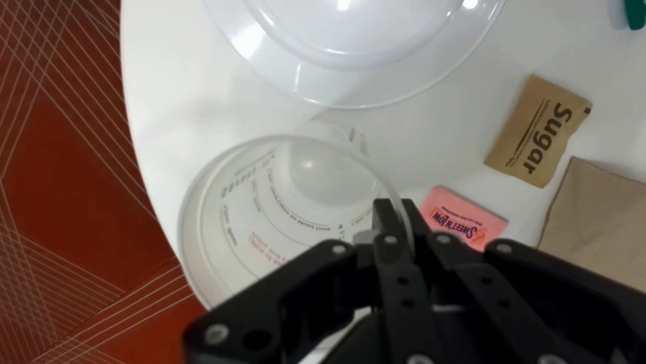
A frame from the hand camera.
Prompt: If the items were listed from top to bottom as they appear in the image, would the pink sweetener packet seen at (456, 216) come after the brown packet seen at (550, 112)?
Response: yes

Prompt: Should a centred tool travel away from or towards the right side of the frame to grab the pink sweetener packet seen at (456, 216)?
Response: towards

Prompt: To shove the pink sweetener packet seen at (456, 216) toward the middle of the image, which side of it do you press on, right or left?
Response: right

